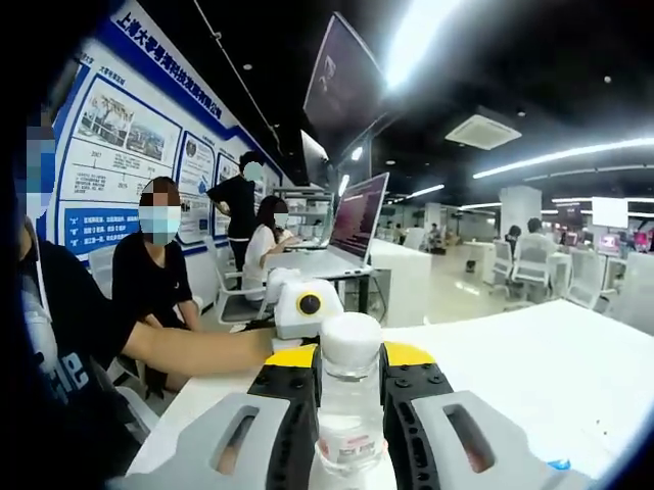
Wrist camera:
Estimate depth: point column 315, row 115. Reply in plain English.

Somewhere near 77.0 centimetres.

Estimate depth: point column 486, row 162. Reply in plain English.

Somewhere near 360.3 centimetres.

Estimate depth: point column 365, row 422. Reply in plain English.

Somewhere near 21.2 centimetres.

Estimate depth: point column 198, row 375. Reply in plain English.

Somewhere near 25.3 centimetres.

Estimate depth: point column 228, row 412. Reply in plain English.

Somewhere near 4.6 centimetres.

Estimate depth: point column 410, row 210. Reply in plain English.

Somewhere near 489.6 centimetres.

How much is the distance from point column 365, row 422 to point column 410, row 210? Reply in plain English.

I get 501.4 centimetres.

